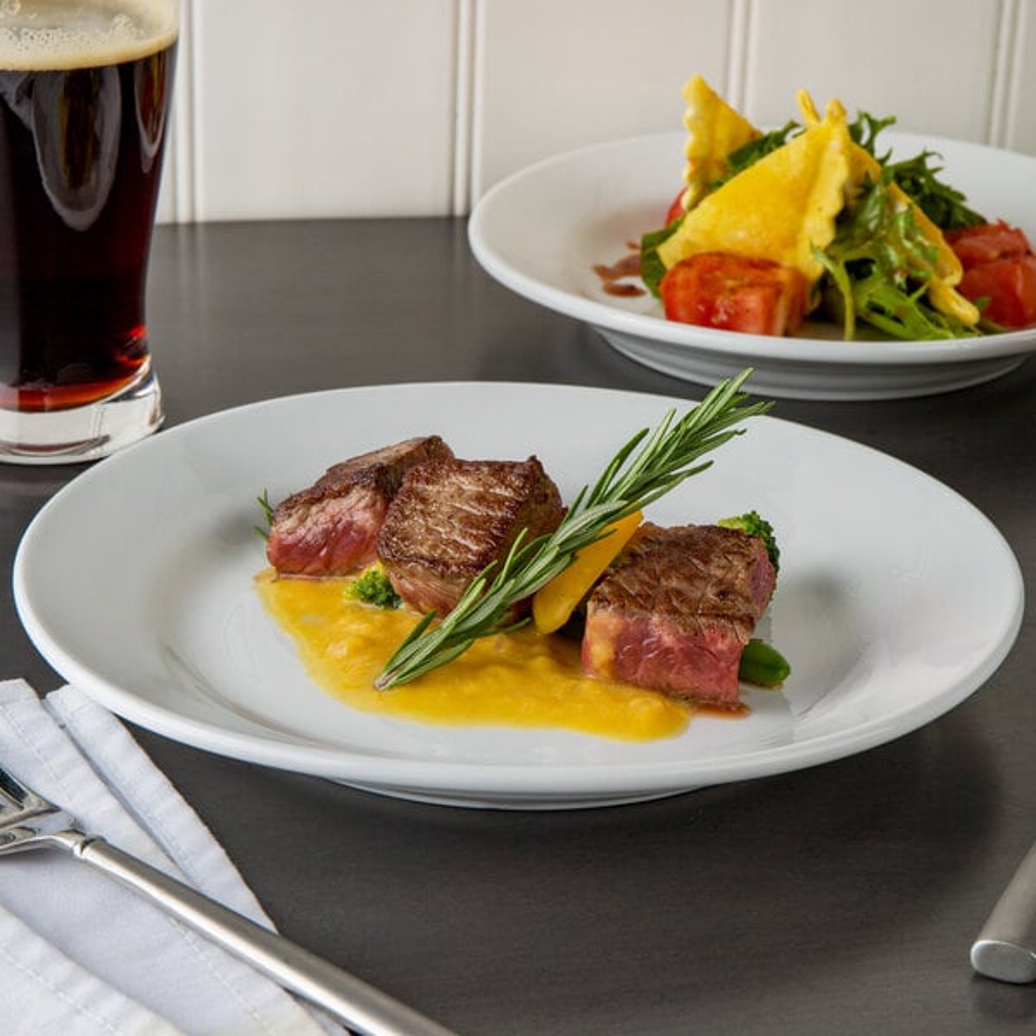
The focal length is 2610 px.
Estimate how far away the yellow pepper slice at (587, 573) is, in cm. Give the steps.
Edges: (637, 511), (540, 635)
Actual span ≈ 3.6 cm
Apparent span = √((637 − 540)² + (635 − 511)²) = 157 px
Depth = focal length × actual span ÷ apparent span = 2610 × 3.6 ÷ 157 = 59.8 cm
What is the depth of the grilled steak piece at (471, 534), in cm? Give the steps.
Edges: (388, 578), (539, 461)
Actual span ≈ 4.4 cm
Apparent span = √((539 − 388)² + (578 − 461)²) = 191 px
Depth = focal length × actual span ÷ apparent span = 2610 × 4.4 ÷ 191 = 60.1 cm
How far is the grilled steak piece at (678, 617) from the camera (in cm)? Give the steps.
Edges: (708, 524), (659, 693)
Actual span ≈ 3.9 cm
Apparent span = √((708 − 659)² + (693 − 524)²) = 176 px
Depth = focal length × actual span ÷ apparent span = 2610 × 3.9 ÷ 176 = 57.8 cm
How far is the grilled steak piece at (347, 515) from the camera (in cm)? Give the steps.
Edges: (274, 569), (449, 447)
Actual span ≈ 5.2 cm
Apparent span = √((449 − 274)² + (569 − 447)²) = 213 px
Depth = focal length × actual span ÷ apparent span = 2610 × 5.2 ÷ 213 = 63.7 cm
